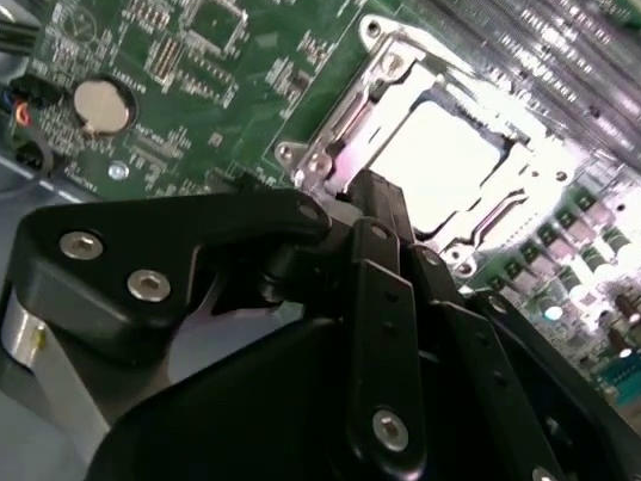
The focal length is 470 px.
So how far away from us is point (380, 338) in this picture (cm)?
8.1 cm
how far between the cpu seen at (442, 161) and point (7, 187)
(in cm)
16.6 cm
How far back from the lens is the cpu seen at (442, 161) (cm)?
17.7 cm
